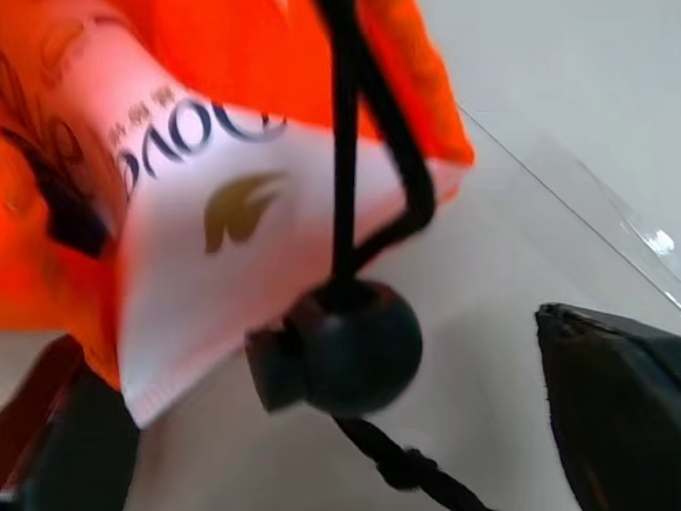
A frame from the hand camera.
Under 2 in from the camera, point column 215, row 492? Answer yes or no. No.
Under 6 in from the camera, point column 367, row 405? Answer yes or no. Yes.
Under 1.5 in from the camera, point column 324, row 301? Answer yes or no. No.
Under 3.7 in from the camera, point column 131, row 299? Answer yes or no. Yes.
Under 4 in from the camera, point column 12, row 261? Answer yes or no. Yes.
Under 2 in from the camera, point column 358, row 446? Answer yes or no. No.
